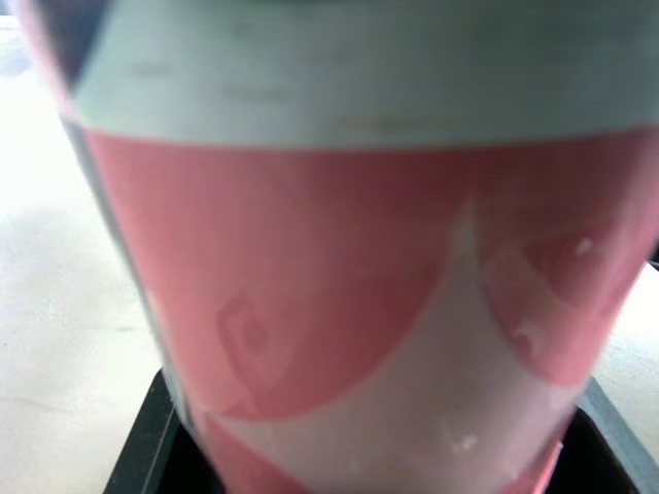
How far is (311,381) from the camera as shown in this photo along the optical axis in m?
0.087

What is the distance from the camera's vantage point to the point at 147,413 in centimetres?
6.7

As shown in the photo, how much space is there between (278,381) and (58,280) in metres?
0.120

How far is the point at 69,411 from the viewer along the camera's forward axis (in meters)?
0.110

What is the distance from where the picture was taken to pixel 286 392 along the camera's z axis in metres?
0.073

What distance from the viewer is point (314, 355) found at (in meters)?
0.108

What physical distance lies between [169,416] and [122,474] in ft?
0.034

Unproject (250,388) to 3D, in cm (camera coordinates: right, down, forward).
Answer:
(-1.4, 2.5, 7.1)

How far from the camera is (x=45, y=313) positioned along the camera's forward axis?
13.8 cm

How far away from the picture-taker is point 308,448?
0.225 feet

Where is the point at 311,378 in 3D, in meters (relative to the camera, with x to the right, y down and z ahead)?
(-0.004, 0.028, 0.088)

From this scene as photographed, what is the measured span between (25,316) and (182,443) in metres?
0.106

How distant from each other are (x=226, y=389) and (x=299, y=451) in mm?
16

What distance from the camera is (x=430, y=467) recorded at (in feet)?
0.283

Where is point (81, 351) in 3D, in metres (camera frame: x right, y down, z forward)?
(-0.078, 0.033, 0.126)

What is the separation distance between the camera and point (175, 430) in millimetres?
66

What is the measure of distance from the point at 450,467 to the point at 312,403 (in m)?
0.030
